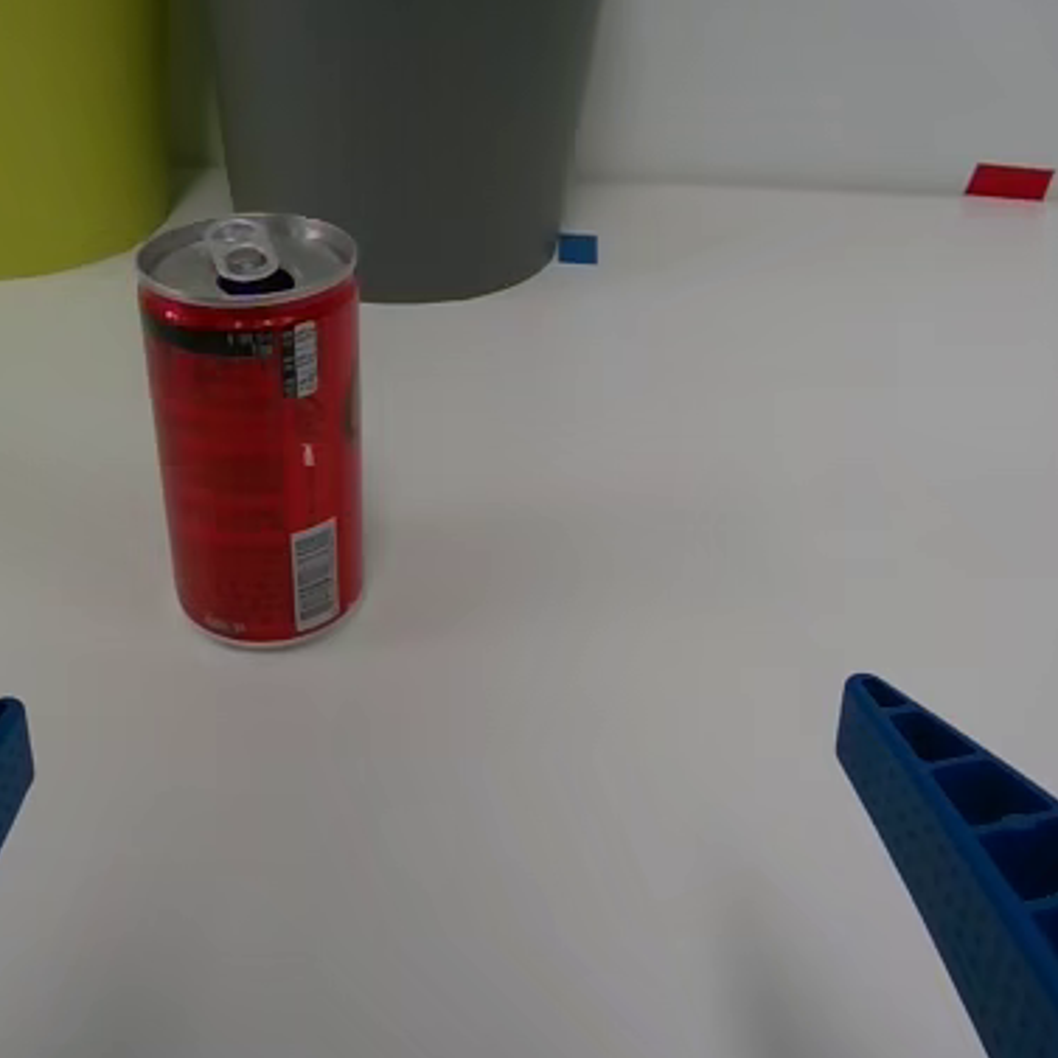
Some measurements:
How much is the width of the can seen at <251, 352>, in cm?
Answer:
4.9
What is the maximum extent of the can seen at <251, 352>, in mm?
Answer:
111
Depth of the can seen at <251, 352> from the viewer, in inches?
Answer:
9.7
